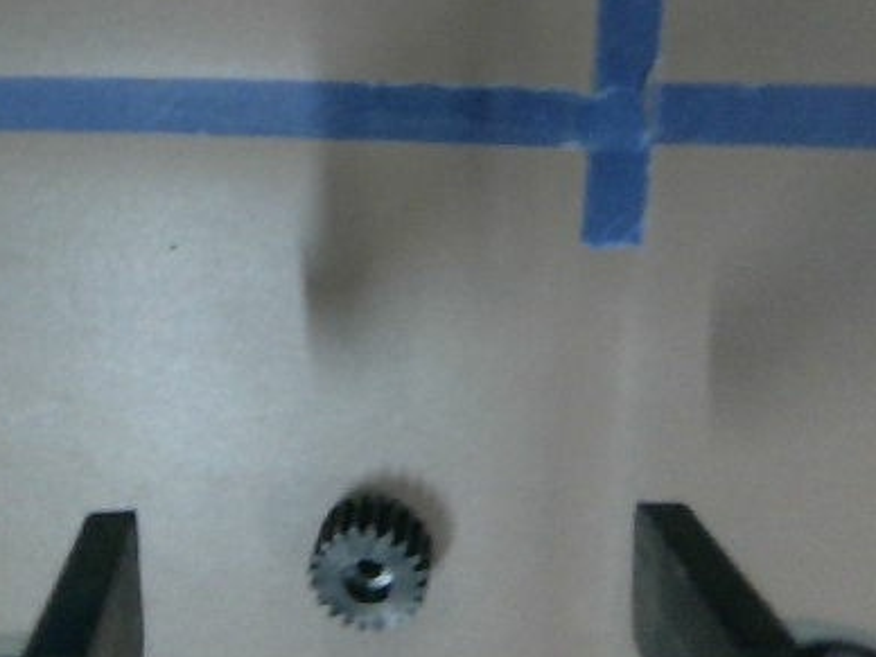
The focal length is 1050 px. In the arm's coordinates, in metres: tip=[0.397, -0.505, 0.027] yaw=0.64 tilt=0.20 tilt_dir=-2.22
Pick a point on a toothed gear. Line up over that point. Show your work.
Toothed gear: pixel (373, 545)
Where the gripper would land: (404, 457)
Offset right in the image ≈ -0.006 m
Offset up in the image ≈ -0.016 m
Image right, in the arm's axes = (cos(yaw), sin(yaw)) = (cos(0.64), sin(0.64)) = (0.802, 0.597)
Image up, in the arm's axes = (-sin(yaw), cos(yaw)) = (-0.597, 0.802)
Move = offset right * image right + offset up * image up = -0.006 * (0.802, 0.597) + (-0.016) * (-0.597, 0.802) = (0.005, -0.016) m
New position = tip + move = (0.397, -0.505) + (0.005, -0.016) = (0.402, -0.521) m
Distance to move = sqrt(0.005^2 + (-0.016)^2) = 0.017 m
Lined up to begin with (within 0.02 m)? 0.017 < 0.02, so yes
